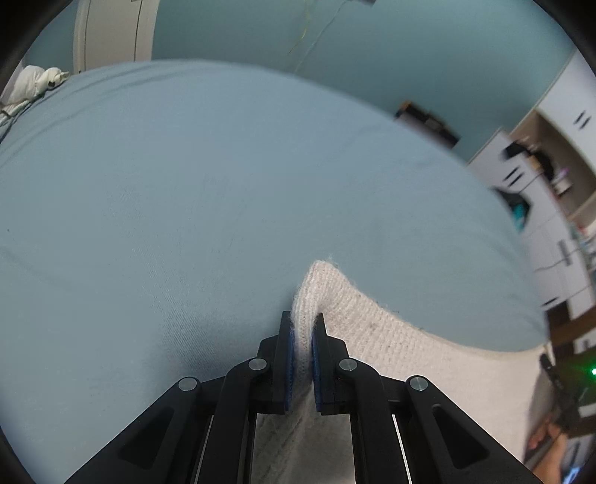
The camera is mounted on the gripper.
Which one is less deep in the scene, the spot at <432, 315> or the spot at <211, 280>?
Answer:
the spot at <211, 280>
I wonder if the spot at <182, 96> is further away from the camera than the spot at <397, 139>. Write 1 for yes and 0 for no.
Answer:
0
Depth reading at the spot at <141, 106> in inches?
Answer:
6.8 in
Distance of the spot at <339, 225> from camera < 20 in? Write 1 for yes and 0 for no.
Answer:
1
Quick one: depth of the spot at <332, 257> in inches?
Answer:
6.1 in
